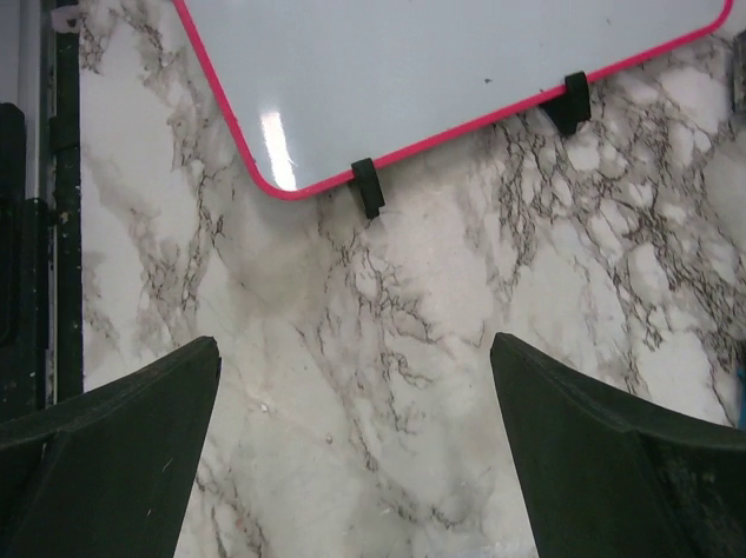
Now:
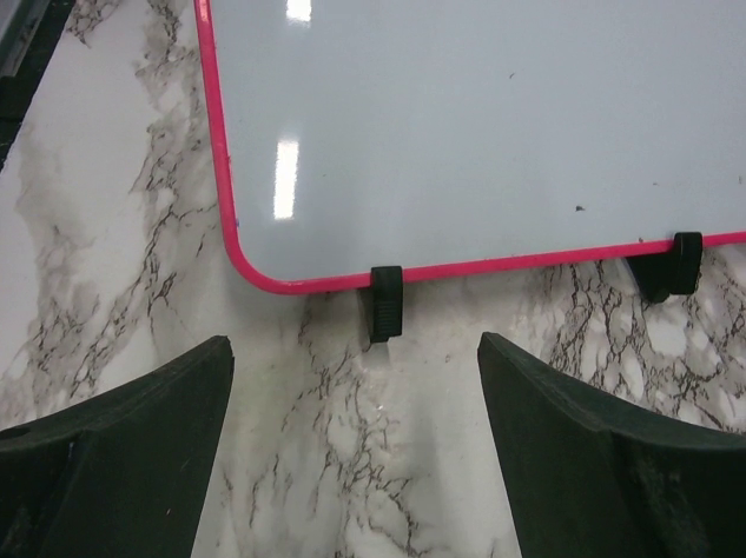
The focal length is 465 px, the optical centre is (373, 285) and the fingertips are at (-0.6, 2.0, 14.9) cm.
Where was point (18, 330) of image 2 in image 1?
[135, 280]
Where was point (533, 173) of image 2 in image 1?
[445, 65]
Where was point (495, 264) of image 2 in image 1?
[438, 138]
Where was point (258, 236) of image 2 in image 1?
[270, 165]
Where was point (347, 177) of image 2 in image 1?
[316, 107]
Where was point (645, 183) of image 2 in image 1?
[530, 45]
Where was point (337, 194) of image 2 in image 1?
[313, 121]
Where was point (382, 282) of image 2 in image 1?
[360, 173]
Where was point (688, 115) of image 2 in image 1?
out of view
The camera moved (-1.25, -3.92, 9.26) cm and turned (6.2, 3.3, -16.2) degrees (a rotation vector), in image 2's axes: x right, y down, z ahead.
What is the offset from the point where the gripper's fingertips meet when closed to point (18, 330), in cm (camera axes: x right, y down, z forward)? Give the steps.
Same point in image 1: (135, 280)
Lens distortion: small
With the camera's turn undone = (135, 280) rotated by (-6.2, -3.3, 16.2) degrees = (105, 258)
Shift in x = 105 - 18 = 87 px
Pixels from centre = 105 - 373 = -268 px
Depth = (focal length · move right - pixels from centre · move ahead) / shift = (465 · (-1.25) - (-268) · 9.26) / 87 = (-581.25 - (-2481.68)) / 87 = 1900.43 / 87 = 21.8 cm
Right of the camera ≈ -16.9 cm
Down from the camera ≈ 2.2 cm
From the fingertips = (right, down, depth) - fingertips = (-16.9, 2.2, 21.8) - (-0.6, 2.0, 14.9) = (-16.3, 0.2, 6.9) cm
Between the fingers? no
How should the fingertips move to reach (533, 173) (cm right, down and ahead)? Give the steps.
Same point in image 1: (445, 65)
Lens distortion: small
With the camera's turn undone = (445, 65) rotated by (-6.2, -3.3, 16.2) degrees = (464, 148)
Shift in x = 464 - 533 = -69 px
Pixels from centre = 464 - 373 = 91 px
Depth = (focal length · move right - pixels from centre · move ahead) / shift = (465 · (-1.25) - 91 · 9.26) / (-69) = (-581.25 - 842.66) / (-69) = -1423.91 / (-69) = 20.6 cm
Right of the camera = (x - centre x) · depth / focal length = (533 - 373) · 20.6 / 465 = 7.1 cm
Down from the camera = (y - centre y) · depth / focal length = (173 - 285) · 20.6 / 465 = -5.0 cm
From the fingertips = (right, down, depth) - fingertips = (7.1, -5.0, 20.6) - (-0.6, 2.0, 14.9) = (7.7, -7.0, 5.7) cm
Between the fingers? no
